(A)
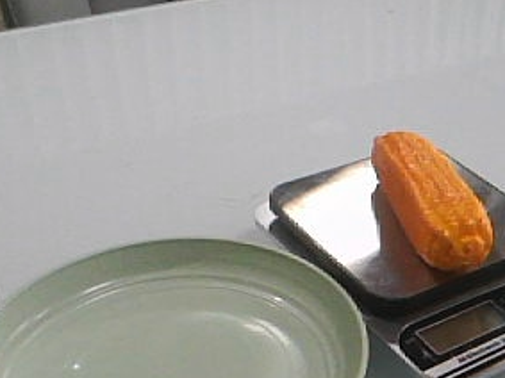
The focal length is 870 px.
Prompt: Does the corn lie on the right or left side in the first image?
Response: right

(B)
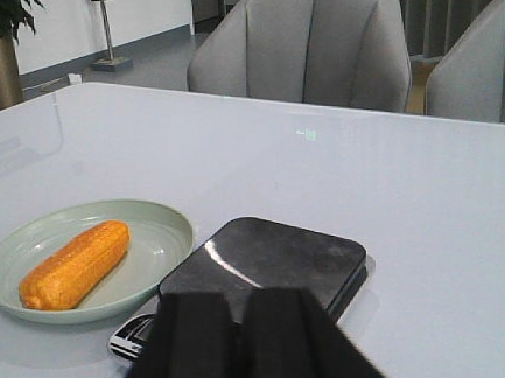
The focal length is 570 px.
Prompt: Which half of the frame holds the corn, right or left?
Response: left

